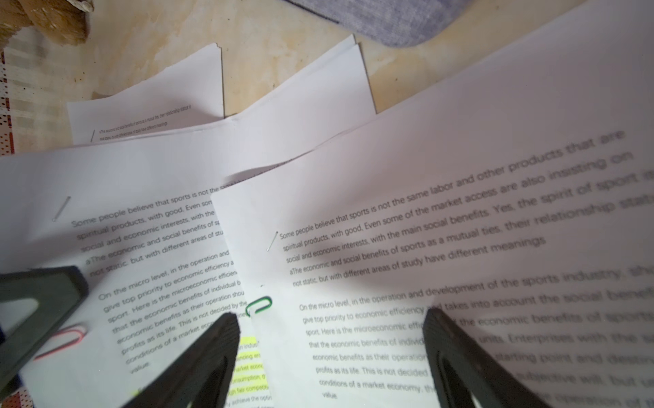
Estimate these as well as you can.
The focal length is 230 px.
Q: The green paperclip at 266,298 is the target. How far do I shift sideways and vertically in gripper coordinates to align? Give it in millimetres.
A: Left by 40 millimetres / down by 27 millimetres.
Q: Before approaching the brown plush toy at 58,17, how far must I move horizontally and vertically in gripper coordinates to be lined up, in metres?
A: Left by 0.266 metres / up by 0.137 metres.
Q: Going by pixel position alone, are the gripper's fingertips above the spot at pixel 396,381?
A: Yes.
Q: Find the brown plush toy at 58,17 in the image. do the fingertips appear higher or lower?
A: Lower.
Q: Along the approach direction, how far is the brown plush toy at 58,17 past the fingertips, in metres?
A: 0.208 metres.
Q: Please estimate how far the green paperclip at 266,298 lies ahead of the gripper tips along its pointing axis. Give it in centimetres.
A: 4.0 centimetres.
